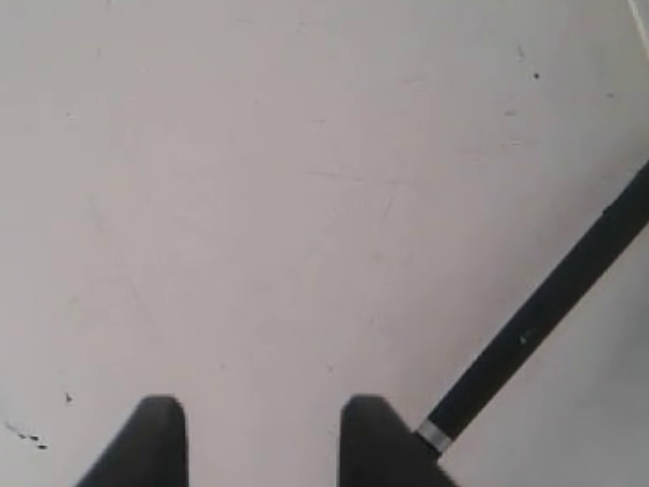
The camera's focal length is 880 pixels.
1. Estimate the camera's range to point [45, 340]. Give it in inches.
10.5
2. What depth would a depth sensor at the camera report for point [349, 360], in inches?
10.9
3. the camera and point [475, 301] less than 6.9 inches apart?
no
